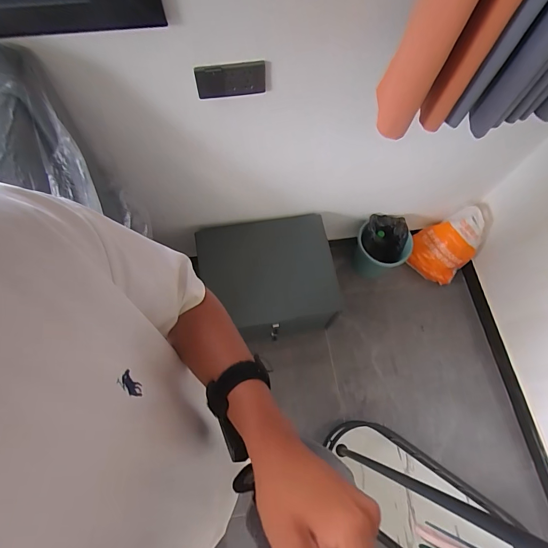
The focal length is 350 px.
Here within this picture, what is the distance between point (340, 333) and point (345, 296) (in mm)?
183

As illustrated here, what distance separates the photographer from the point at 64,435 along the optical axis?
8.05 inches

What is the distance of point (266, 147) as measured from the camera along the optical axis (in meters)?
1.026

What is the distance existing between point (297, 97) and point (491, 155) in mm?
719

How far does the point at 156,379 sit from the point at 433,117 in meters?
0.690

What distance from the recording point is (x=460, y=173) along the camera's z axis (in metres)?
1.239

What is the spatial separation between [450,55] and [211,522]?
0.753m

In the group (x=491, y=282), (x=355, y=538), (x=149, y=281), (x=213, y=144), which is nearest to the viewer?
(x=355, y=538)

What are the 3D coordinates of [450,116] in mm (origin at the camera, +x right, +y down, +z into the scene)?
(350, -313, 699)

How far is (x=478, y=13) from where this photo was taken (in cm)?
50.7

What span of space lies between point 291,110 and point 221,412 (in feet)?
2.654

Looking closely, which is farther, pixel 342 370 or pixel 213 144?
pixel 342 370

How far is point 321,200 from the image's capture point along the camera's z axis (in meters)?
1.322

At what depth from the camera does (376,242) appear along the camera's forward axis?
149.6 cm

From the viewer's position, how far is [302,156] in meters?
1.105

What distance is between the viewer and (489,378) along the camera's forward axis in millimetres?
1574

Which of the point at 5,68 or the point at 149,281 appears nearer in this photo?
the point at 149,281

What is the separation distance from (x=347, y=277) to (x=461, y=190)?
1.997 ft

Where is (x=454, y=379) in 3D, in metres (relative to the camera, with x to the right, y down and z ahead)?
(0.811, 0.473, 1.576)

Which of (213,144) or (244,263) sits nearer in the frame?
(213,144)

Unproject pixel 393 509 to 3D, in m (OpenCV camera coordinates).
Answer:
(0.442, 0.869, 1.294)

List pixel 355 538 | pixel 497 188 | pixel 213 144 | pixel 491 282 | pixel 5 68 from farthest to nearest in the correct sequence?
1. pixel 491 282
2. pixel 497 188
3. pixel 213 144
4. pixel 5 68
5. pixel 355 538

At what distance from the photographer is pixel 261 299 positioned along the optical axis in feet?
5.121
